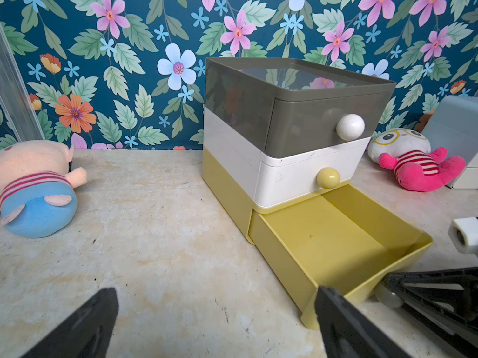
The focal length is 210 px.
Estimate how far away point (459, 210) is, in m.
0.45
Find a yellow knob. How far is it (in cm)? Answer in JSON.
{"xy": [329, 177], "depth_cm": 28.4}
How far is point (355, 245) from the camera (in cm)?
33.4
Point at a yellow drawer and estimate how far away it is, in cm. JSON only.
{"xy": [333, 241], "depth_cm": 34.1}
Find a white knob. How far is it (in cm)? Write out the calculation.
Pixel: (350, 125)
Endpoints: (341, 117), (359, 136)
Span in pixels = √((359 - 341)² + (136 - 117)²) = 26 px
Real span ≈ 2.9 cm
Distance from the camera = focal length · real span / span in pixels = 210 · 2.9 / 26 = 23.4 cm
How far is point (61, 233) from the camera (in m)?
0.32
